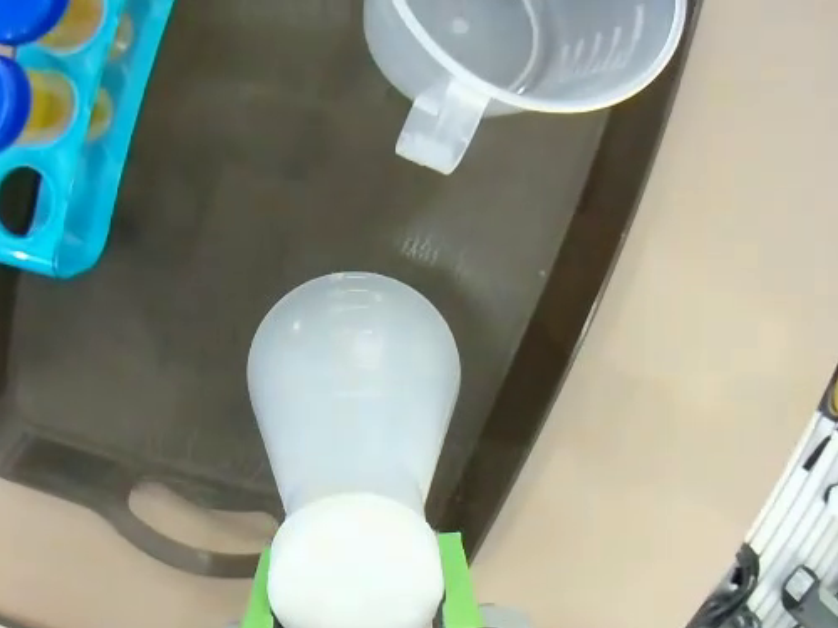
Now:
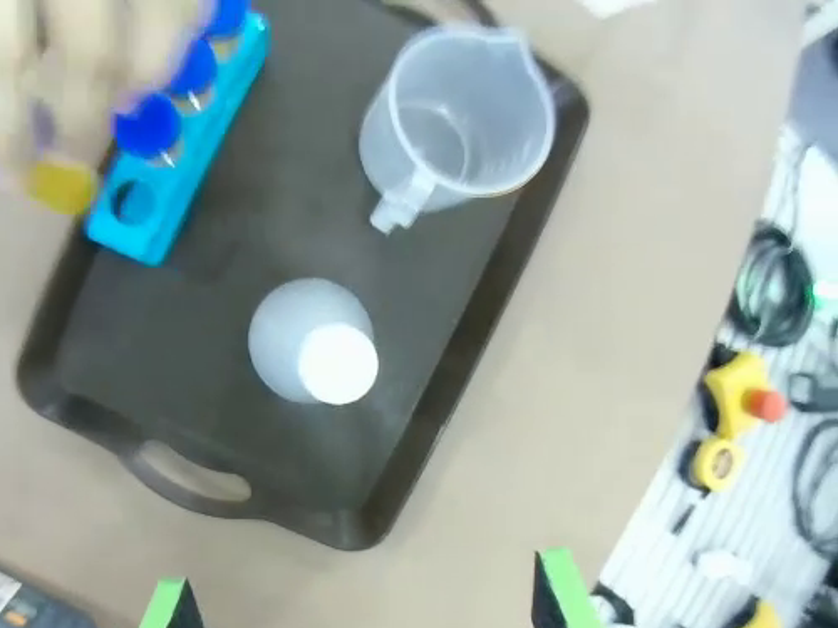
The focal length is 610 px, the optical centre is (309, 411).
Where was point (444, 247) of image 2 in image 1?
[522, 167]
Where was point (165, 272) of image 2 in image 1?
[114, 265]
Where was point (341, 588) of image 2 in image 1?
hidden
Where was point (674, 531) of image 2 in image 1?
[806, 466]
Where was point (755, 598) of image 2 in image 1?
out of view
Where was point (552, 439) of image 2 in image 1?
[681, 418]
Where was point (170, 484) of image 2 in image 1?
[174, 545]
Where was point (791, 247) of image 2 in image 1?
out of view
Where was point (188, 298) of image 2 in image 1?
[153, 297]
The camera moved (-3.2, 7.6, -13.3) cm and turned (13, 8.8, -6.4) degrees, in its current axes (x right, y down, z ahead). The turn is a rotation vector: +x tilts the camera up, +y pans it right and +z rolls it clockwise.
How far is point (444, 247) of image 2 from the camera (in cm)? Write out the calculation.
Same point in image 1: (522, 167)
Lens distortion: too large to triangulate
Depth by eye ~ 41.7 cm
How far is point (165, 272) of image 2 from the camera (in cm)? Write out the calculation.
Same point in image 1: (114, 265)
Lens distortion: too large to triangulate
Depth by eye ~ 40.3 cm
